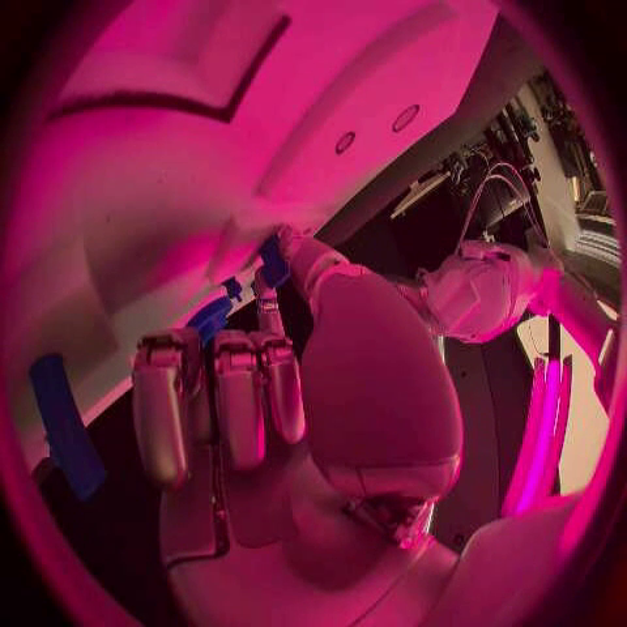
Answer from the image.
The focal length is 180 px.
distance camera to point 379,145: 9 cm
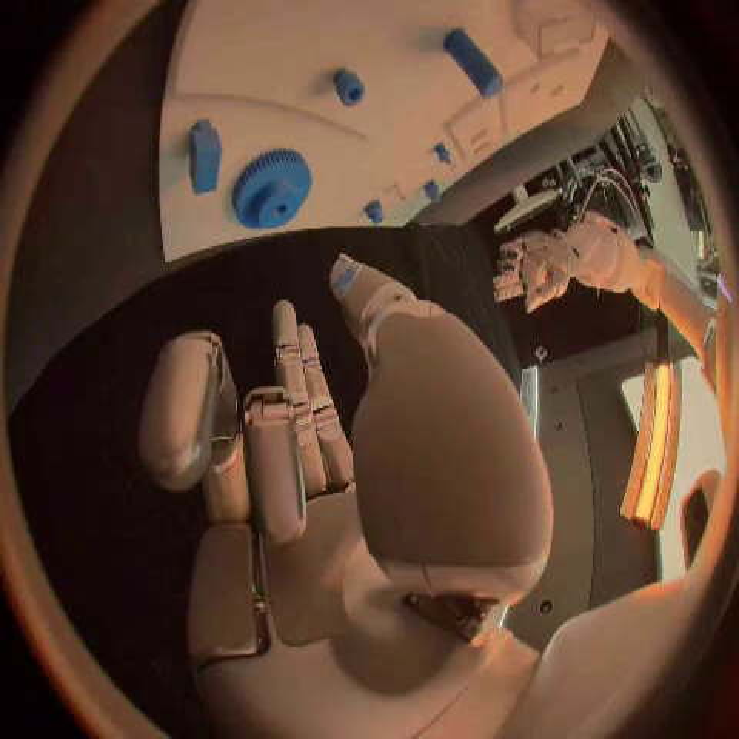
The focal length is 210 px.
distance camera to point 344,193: 20 cm
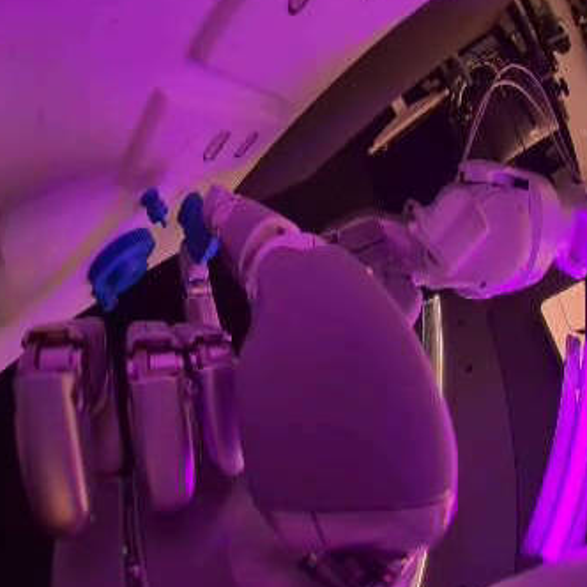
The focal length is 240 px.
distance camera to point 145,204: 13 cm
